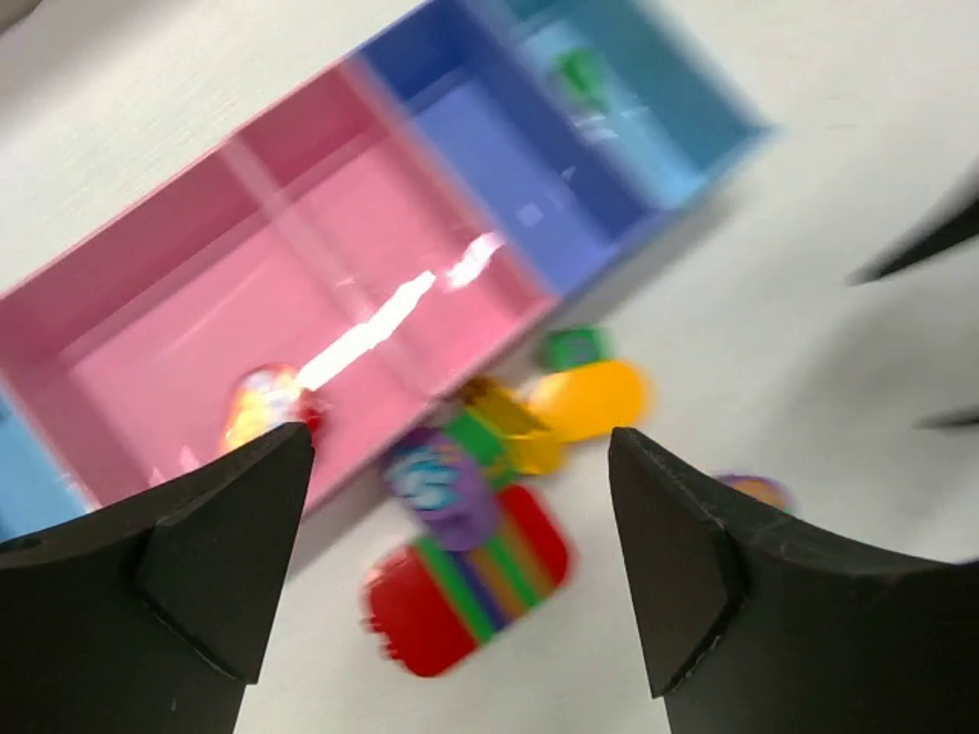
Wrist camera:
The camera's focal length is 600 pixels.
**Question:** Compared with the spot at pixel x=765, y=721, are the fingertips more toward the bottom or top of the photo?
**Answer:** The fingertips are closer to the top edge than the spot at pixel x=765, y=721.

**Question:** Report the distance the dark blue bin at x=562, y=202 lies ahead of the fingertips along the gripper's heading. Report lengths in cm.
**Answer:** Close to 23 cm.

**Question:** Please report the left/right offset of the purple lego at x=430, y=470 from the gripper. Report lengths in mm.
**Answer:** Just about 18 mm to the left.

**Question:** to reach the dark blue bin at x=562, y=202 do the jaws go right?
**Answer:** yep

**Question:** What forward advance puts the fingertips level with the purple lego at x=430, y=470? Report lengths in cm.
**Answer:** That'd be 7 cm.

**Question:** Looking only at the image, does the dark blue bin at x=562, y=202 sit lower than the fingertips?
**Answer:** Nope.

